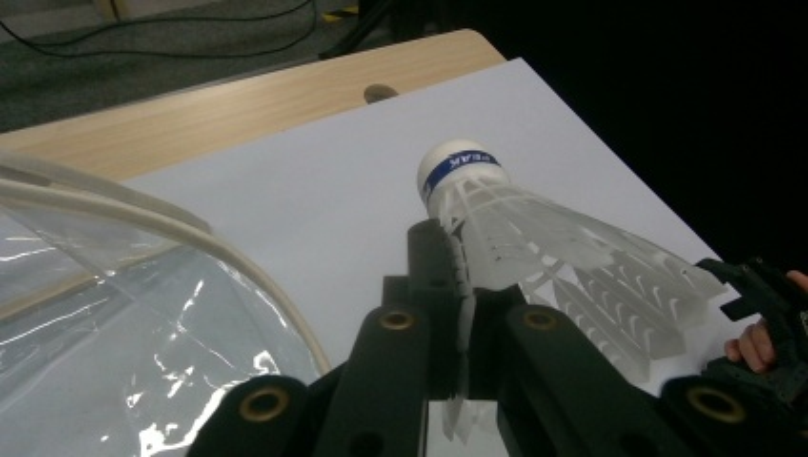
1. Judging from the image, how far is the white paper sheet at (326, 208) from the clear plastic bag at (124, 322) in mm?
approx. 190 millimeters
